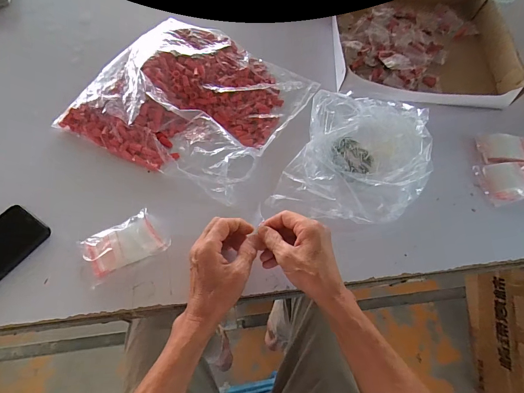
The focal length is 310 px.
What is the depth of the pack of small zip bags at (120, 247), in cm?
42.8
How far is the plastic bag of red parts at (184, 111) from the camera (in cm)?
54.1
